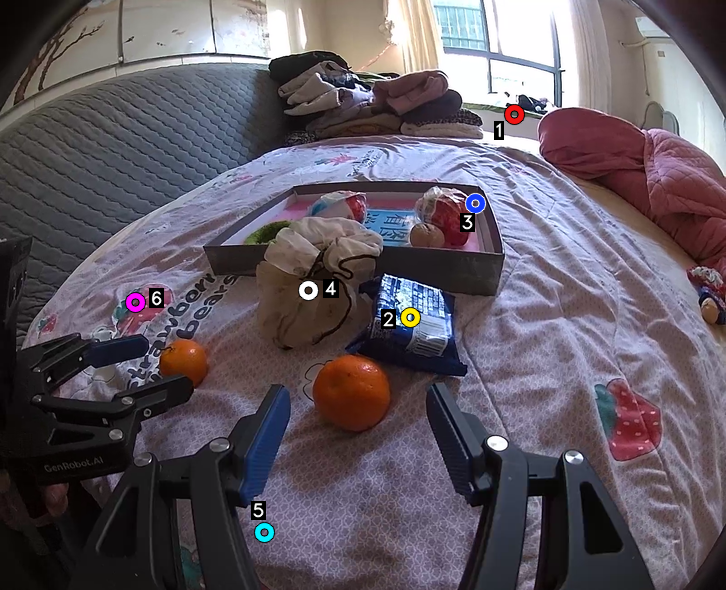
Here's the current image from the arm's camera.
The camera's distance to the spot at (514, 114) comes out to 73.9 inches.
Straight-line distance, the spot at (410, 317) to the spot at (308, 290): 2.8 inches.
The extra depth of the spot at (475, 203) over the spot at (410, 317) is 7.7 inches.
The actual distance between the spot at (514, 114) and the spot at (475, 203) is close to 107.8 inches.
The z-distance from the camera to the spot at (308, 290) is 7.3 inches.
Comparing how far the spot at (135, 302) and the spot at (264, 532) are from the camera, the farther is the spot at (135, 302).
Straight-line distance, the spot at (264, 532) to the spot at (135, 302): 11.7 inches.
